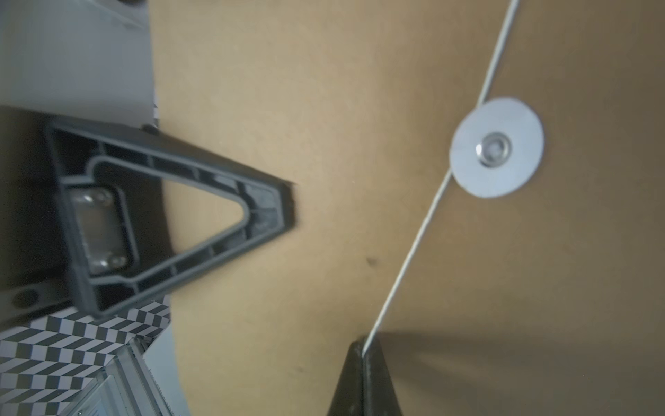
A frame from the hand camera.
> distance camera the surface at (208,166)
In inches, please.
3.1 inches
> What's the range from the camera to the surface at (620,161), in inches?
2.4 inches
> Find the distance between the surface at (325,73) and the camera. In inches, please.
2.8 inches
> i need the depth for the surface at (293,100)
In inches, please.
3.0 inches
